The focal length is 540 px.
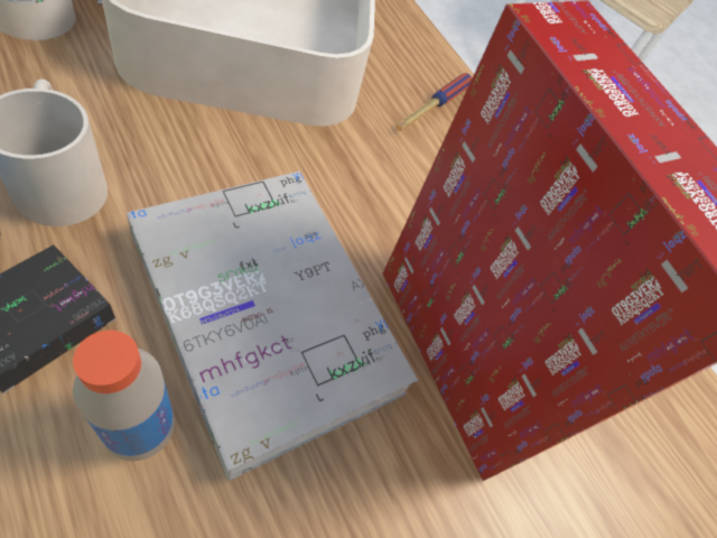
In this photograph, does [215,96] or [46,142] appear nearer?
[46,142]

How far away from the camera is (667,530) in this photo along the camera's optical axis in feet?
1.40

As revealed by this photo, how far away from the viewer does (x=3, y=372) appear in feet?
1.22

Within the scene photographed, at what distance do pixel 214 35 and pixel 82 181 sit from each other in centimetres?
17.6

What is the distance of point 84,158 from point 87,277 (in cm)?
9.2

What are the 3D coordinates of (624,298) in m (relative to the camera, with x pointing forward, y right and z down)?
(0.248, 0.125, 0.014)

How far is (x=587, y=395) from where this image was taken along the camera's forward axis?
28.7cm

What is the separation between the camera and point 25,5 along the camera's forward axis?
533 millimetres

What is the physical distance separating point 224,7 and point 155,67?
171mm

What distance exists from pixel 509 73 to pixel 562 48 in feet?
0.10

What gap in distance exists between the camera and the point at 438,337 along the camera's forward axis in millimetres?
428

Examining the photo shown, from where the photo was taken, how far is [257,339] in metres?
0.41

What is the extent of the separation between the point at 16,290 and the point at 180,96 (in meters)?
0.25

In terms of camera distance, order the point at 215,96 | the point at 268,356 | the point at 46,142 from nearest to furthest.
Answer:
1. the point at 268,356
2. the point at 46,142
3. the point at 215,96

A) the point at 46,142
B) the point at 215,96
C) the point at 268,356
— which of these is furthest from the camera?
the point at 215,96

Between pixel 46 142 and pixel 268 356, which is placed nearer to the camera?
pixel 268 356

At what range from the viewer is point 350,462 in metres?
0.41

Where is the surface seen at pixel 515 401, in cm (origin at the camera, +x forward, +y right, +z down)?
(35.1, 10.3, 8.7)

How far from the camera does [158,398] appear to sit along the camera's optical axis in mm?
322

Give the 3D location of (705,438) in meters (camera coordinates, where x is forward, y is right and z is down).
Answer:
(0.477, 0.316, 0.155)

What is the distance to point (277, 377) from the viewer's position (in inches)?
15.57

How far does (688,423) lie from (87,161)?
0.56m
